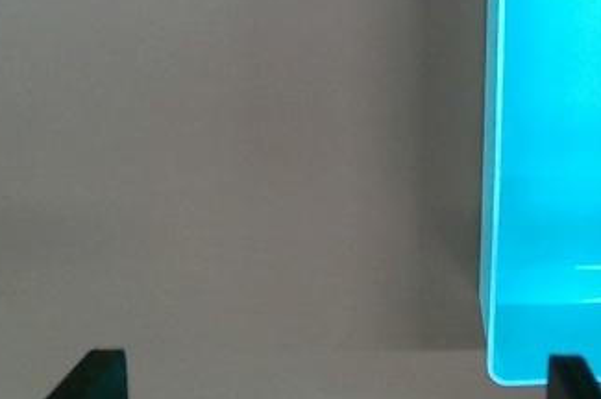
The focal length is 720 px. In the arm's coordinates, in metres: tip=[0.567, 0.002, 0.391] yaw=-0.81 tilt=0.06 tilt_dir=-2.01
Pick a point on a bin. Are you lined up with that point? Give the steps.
Bin: pixel (494, 144)
Going straight down, the gripper lands at: (360, 103)
Gap right in the image ≈ 0.087 m
Gap up in the image ≈ -0.015 m
Image right, in the arm's axes = (cos(yaw), sin(yaw)) = (cos(-0.81), sin(-0.81)) = (0.689, -0.724)
Image up, in the arm's axes = (-sin(yaw), cos(yaw)) = (0.724, 0.689)
Move = gap right × image right + gap up × image up = 0.087 × (0.689, -0.724) + (-0.015) × (0.724, 0.689) = (0.049, -0.073) m
Target = tip + move = (0.567, 0.002) + (0.049, -0.073) = (0.616, -0.071) m
Length of the move = √(0.049² + (-0.073)²) = 0.088 m
Lined up (within 0.02 m)? 0.088 ≥ 0.02, so no
